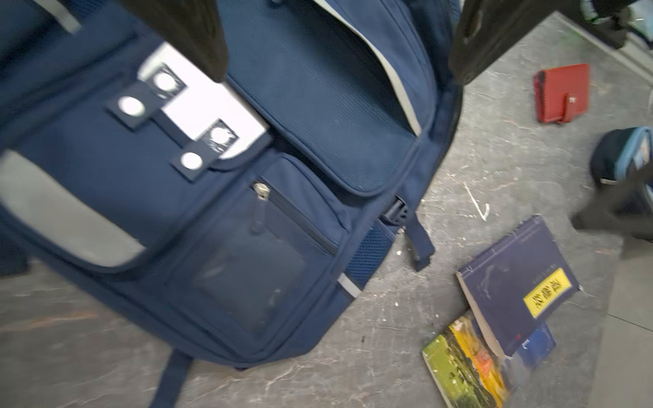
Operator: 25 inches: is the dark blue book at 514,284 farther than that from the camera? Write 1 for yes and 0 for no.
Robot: 0
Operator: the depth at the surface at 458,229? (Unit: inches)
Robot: 13.8
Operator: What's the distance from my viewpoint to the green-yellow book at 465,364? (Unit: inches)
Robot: 13.6
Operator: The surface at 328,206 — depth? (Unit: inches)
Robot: 9.6
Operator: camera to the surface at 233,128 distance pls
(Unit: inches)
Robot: 8.6
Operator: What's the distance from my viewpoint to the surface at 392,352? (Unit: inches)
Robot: 12.9
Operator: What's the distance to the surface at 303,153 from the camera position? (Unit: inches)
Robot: 9.2
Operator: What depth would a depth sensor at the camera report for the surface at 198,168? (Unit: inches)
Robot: 8.2
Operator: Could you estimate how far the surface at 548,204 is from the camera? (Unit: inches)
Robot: 15.6
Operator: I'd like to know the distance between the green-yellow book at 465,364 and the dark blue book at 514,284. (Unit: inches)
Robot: 5.4
